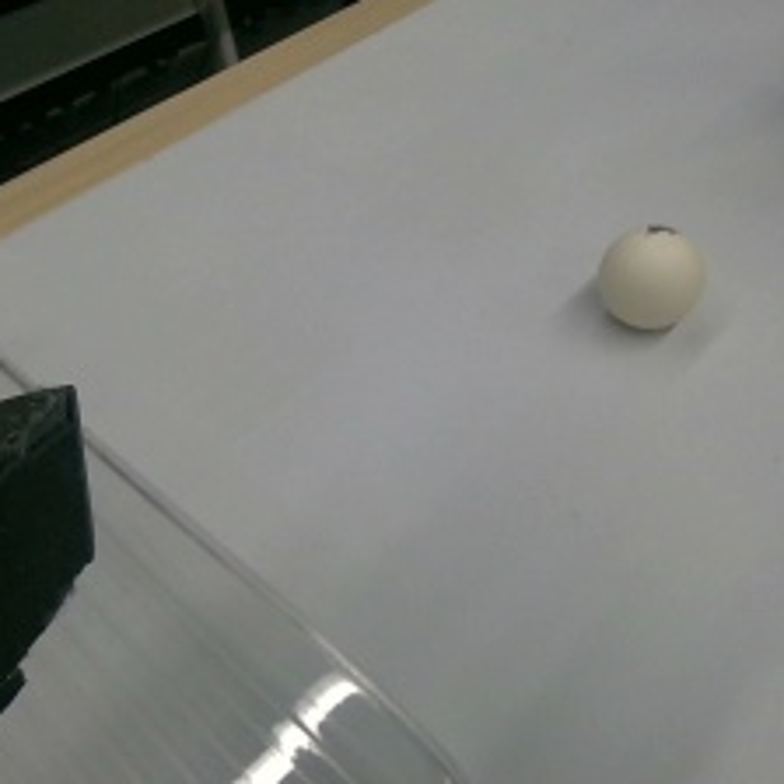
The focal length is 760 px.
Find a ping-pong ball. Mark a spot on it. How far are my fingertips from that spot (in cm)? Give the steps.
Where the fingertips would meet: at (456, 415), depth ≈ 11.4 cm
Ping-pong ball: at (652, 271), depth ≈ 28.4 cm
Ahead = object depth - fingertip depth = 28.4 - 11.4 = 17.0 cm
Right of the fingertips ≈ 8.8 cm
Down from the fingertips ≈ -4.2 cm
Distance = sqrt(ahead^2 + right^2 + down^2) = sqrt(17.0^2 + 8.8^2 + (-4.2)^2) = 19.6 cm
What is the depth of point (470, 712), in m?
0.216
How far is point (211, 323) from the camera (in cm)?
34.4
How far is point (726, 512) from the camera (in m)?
0.251
